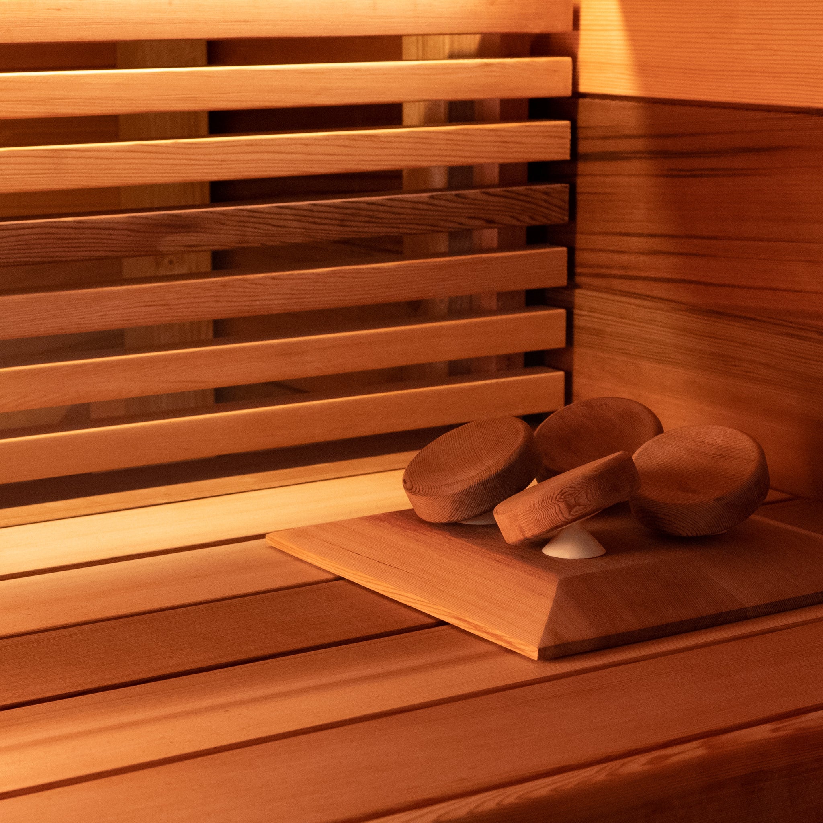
Question: Determine whether the white conical foot at pixel (574, 544) is positioned at a distance of less than 3 metres from the camera.
[A] Yes [B] No
Answer: [A] Yes

Question: Which is nearer to the camera, would you say: the point at (203, 443) or the rounded wooden disc at pixel (567, 498)?
[A] the point at (203, 443) [B] the rounded wooden disc at pixel (567, 498)
Answer: [B] the rounded wooden disc at pixel (567, 498)

Question: Taking depth into account, what's the distance between the rounded wooden disc at pixel (567, 498) and the white conical foot at pixel (574, 544)?
[A] 0.12 metres [B] 0.04 metres [C] 0.02 metres [D] 0.07 metres
Answer: [D] 0.07 metres

Question: Estimate depth: the point at (480, 620).
[A] 2.16 metres [B] 3.64 metres [C] 6.15 metres [D] 1.28 metres
Answer: [D] 1.28 metres

Question: how far away is the point at (667, 480) from the camera in this shot
[A] 1.42 metres [B] 0.30 metres [C] 0.50 metres [D] 0.84 metres
Answer: [A] 1.42 metres

Question: Is distance camera to the point at (246, 143) smaller than 0.95 metres?
[A] Yes [B] No
Answer: [B] No

Question: If I drew a straight line from the point at (667, 480) to the point at (246, 143), how long would it be?
[A] 0.47 metres [B] 0.90 metres
Answer: [A] 0.47 metres

